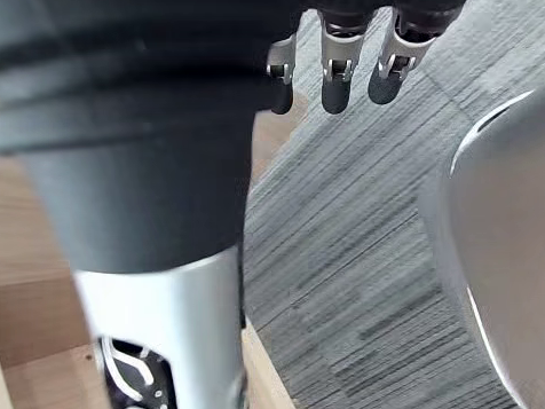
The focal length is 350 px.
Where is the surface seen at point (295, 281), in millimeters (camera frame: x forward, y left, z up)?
(720, -49, -159)

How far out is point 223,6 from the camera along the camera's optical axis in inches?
1.74

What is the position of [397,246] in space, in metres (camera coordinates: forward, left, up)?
(0.611, -0.223, -0.075)

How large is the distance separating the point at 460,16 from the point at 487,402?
0.624 m

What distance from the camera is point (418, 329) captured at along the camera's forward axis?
23.29 inches

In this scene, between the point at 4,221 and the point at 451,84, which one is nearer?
the point at 4,221

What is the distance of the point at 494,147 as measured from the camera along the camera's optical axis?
0.136 metres

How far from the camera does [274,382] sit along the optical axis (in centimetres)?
72.3

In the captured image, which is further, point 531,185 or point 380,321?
point 380,321

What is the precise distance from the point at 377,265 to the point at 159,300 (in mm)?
623

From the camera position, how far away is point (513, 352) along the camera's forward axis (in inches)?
5.25

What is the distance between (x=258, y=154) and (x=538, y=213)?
57.7 centimetres

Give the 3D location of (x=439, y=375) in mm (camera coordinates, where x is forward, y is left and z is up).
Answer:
(573, -275, -281)

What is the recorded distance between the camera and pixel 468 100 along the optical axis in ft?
1.817

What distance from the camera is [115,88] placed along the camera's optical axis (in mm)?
41

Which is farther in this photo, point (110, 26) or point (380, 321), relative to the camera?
point (380, 321)

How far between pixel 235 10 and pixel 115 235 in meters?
0.035

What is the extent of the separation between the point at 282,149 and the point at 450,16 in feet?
2.079

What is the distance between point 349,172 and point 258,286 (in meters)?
0.323

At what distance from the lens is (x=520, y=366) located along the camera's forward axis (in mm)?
132

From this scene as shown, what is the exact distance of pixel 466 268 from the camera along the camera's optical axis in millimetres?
145

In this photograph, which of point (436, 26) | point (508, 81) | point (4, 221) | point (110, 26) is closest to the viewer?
point (110, 26)

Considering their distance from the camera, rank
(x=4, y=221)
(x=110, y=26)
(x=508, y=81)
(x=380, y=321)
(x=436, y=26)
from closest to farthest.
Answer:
(x=110, y=26), (x=436, y=26), (x=4, y=221), (x=508, y=81), (x=380, y=321)
